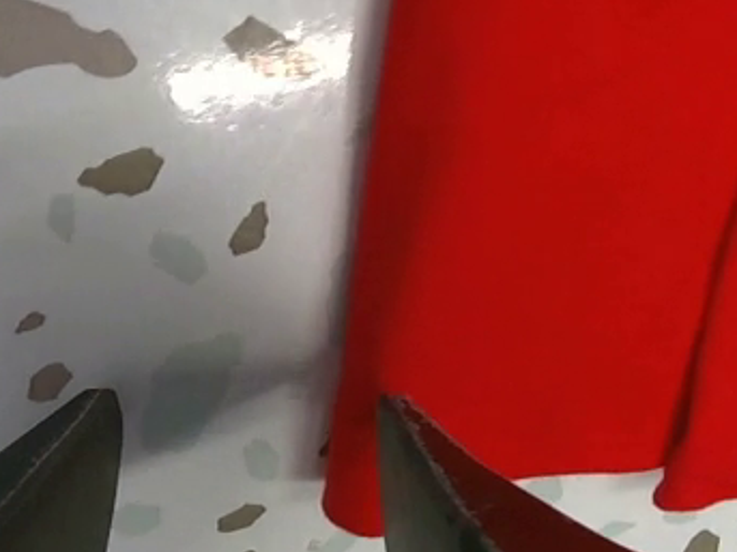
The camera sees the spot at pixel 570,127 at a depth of 6 in.
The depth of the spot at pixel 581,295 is 7 in.
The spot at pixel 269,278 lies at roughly 6 in from the camera.
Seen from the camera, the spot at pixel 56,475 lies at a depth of 4 in.
